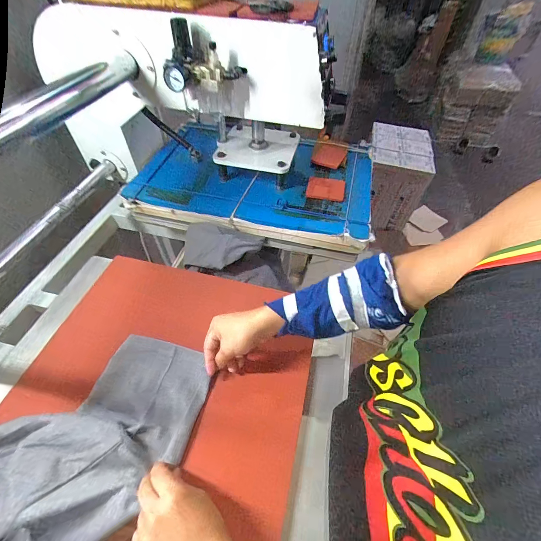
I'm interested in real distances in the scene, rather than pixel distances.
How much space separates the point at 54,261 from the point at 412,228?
215.1 cm

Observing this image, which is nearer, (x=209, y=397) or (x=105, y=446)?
(x=105, y=446)

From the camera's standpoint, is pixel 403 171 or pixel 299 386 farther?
pixel 403 171

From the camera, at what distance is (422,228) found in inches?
85.13

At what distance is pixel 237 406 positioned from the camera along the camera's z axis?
45.7cm

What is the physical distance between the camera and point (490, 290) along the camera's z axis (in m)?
0.20

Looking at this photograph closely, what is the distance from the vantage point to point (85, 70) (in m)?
0.61

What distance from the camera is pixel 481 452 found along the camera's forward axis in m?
0.17

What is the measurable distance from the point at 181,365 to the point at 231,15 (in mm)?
605

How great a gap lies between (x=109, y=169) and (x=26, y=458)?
2.323 ft

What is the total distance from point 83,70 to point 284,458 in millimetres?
857

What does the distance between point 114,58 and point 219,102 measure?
23.6cm

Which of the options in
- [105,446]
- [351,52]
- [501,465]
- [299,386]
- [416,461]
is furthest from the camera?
[351,52]

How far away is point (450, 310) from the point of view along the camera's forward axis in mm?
221

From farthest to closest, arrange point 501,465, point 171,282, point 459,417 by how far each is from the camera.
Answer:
point 171,282, point 459,417, point 501,465

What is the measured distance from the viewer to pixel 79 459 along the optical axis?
1.246ft

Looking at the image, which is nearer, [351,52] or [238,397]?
[238,397]

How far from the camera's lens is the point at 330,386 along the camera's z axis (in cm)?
49.5

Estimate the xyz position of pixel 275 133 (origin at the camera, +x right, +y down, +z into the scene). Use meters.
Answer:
(0.012, -0.365, 0.755)

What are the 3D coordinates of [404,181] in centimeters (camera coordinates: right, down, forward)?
(71.1, -47.2, 150.4)

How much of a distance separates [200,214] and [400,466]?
2.000ft

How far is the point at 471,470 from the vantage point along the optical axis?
0.17 m

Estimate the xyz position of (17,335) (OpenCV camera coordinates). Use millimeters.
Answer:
(-587, 152, 657)
